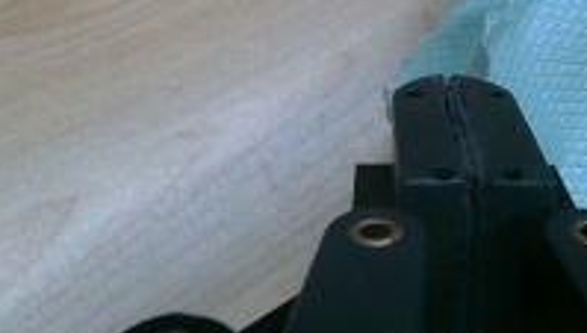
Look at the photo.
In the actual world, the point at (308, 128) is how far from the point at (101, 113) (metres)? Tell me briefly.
They're about 0.052 meters apart.

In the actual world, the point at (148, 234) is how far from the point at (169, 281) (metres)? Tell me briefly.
They're about 0.012 meters apart.

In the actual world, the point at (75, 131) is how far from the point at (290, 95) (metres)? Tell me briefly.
They're about 0.055 meters apart.

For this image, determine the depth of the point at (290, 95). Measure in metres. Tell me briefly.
Approximately 0.178 meters.

